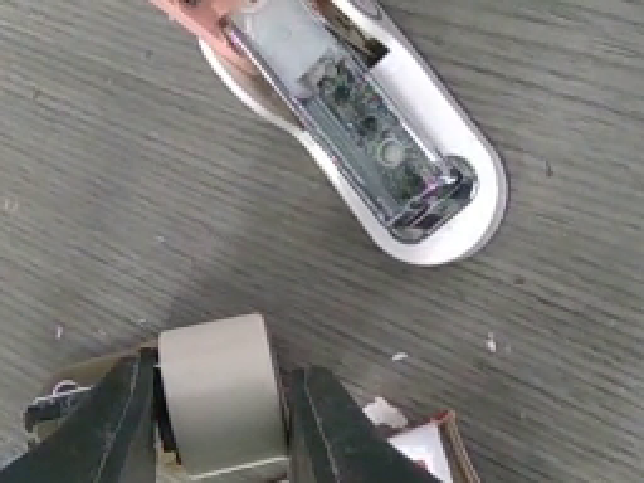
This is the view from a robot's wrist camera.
Pick the nearer of the surface at (101, 44) and the surface at (582, 106).
(a) the surface at (101, 44)
(b) the surface at (582, 106)
Answer:
b
Using depth, how far is the surface at (194, 119) from the surface at (383, 202)?
(a) 1 inch
(b) 2 inches
(c) 3 inches
Answer:
b
Let me know the depth of the surface at (194, 119).
(a) 4 inches
(b) 9 inches
(c) 17 inches
Answer:
b
Tell me how far into the scene the surface at (280, 466) sits, measured from the camera.
(a) 5 inches
(b) 8 inches
(c) 13 inches
(d) 20 inches
Answer:
b
Give an estimate of the distance between the surface at (101, 44) and the surface at (280, 466). A rough figure will do.
Answer:
4 inches.
